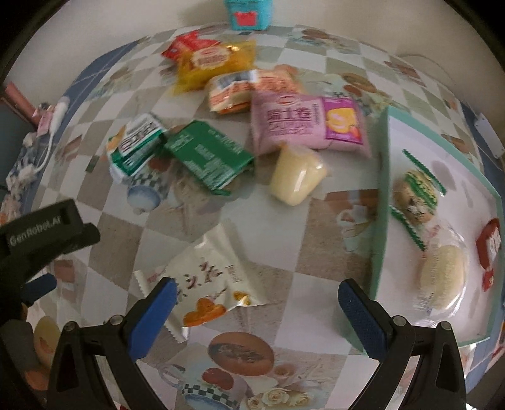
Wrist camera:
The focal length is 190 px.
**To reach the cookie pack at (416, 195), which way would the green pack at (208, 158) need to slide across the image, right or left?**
Right.

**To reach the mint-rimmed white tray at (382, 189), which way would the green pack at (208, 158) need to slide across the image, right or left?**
Right.

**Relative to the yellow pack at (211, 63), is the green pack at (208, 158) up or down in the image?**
Down.

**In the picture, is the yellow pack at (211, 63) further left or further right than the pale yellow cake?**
Left.

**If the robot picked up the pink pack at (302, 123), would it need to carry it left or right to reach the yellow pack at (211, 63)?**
Left.

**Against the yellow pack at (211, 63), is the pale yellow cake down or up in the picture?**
Down.

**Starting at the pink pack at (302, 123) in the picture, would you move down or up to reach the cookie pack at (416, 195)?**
Down.

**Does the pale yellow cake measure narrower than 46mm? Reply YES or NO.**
YES.

